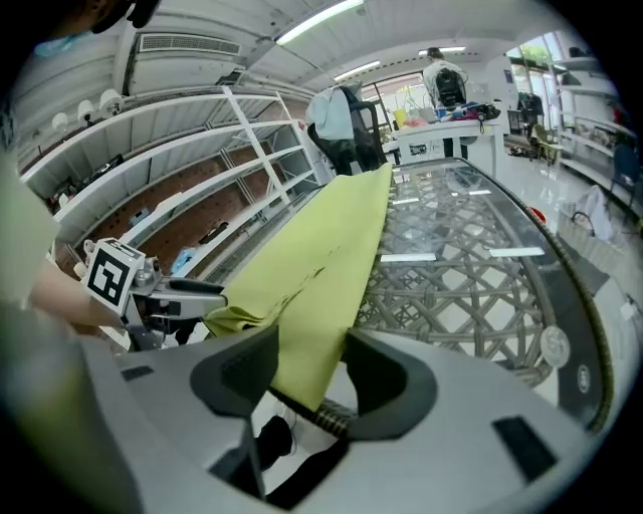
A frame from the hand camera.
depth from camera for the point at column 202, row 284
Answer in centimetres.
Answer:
Approximately 21.8 centimetres.
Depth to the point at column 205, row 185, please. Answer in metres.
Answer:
Approximately 0.990 metres.
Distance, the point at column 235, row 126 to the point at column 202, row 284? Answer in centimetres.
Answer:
Around 174.7 centimetres.
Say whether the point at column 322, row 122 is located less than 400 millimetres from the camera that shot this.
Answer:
No
